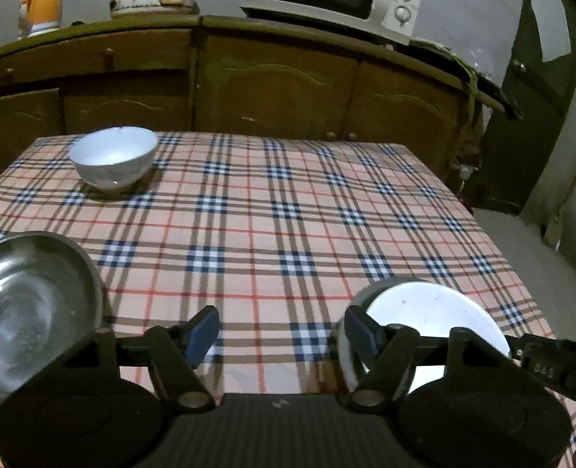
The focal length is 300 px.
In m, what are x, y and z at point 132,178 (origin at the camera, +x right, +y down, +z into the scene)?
(-0.196, -0.072, 0.335)

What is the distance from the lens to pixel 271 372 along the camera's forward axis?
21.9cm

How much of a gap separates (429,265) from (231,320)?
26.9cm

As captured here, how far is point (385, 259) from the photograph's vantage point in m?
0.360

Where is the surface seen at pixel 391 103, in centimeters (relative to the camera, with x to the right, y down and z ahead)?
(26.7, -33.8, 68.2)

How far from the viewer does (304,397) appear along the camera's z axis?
0.060m

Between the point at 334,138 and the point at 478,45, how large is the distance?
3.380 feet

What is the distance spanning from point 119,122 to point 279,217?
555mm

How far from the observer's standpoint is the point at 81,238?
284 millimetres

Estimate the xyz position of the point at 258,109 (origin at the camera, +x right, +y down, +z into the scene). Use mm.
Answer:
(-71, -299, 666)

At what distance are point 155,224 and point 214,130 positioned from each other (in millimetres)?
438

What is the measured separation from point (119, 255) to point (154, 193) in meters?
0.119

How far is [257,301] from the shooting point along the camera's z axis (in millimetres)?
272

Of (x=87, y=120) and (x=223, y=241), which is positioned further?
(x=87, y=120)

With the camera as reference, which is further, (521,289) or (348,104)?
(348,104)

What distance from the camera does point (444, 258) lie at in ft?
1.266

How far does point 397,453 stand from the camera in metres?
0.041

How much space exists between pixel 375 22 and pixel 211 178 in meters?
0.604

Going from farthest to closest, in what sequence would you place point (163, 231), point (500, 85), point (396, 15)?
point (500, 85) → point (396, 15) → point (163, 231)

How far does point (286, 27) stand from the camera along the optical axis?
54.5 cm

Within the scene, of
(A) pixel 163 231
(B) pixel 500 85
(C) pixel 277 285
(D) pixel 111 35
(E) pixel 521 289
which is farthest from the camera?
(B) pixel 500 85

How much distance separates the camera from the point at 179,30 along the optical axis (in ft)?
1.659

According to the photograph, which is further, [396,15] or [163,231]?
[396,15]
